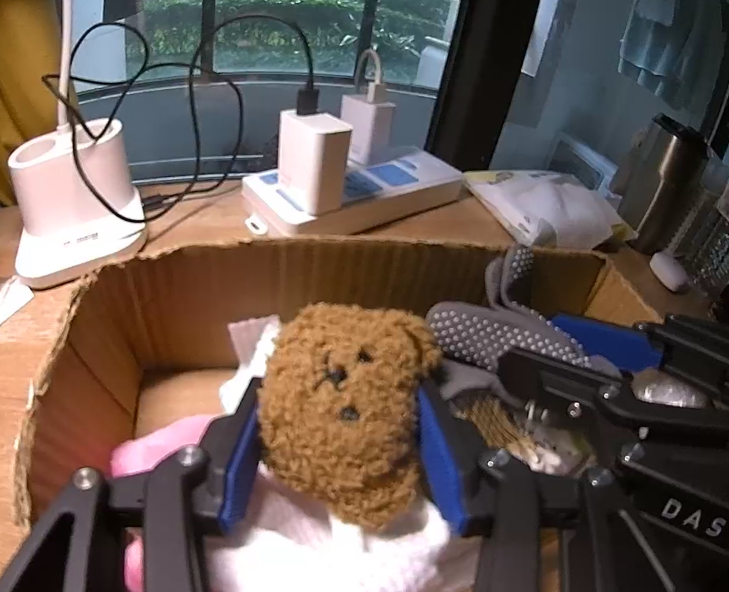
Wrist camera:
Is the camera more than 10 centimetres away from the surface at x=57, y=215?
Yes
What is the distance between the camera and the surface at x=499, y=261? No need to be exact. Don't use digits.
Fifteen centimetres
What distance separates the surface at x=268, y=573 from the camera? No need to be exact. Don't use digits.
Seven centimetres
